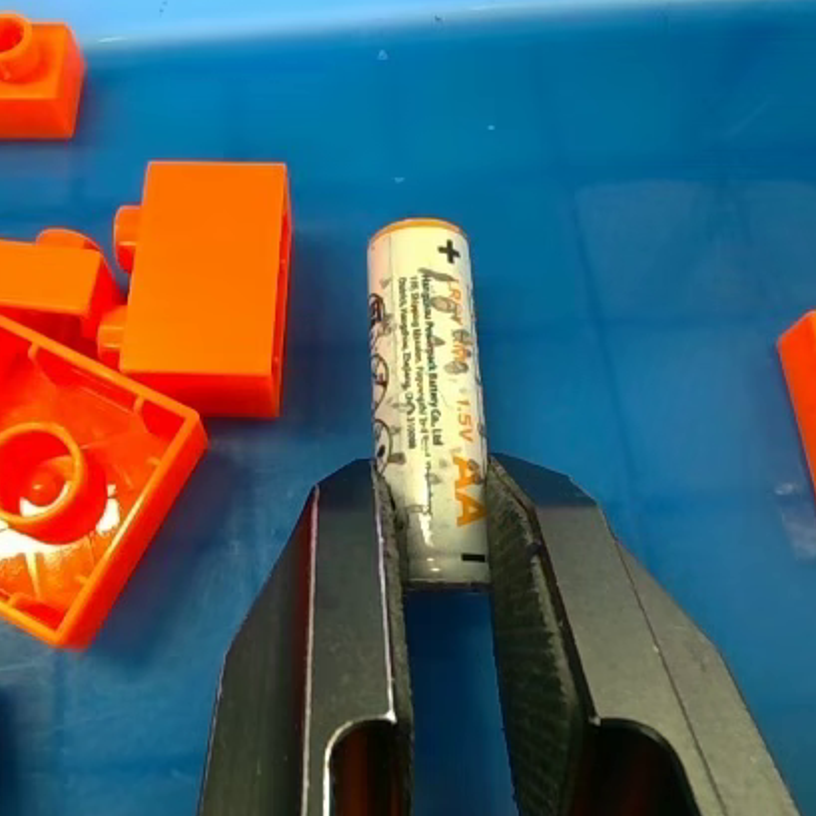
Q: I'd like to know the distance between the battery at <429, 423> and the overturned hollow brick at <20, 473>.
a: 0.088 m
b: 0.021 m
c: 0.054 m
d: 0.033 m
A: c
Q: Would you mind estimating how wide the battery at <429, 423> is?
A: 0.014 m
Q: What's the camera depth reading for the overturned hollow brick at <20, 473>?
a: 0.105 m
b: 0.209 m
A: a
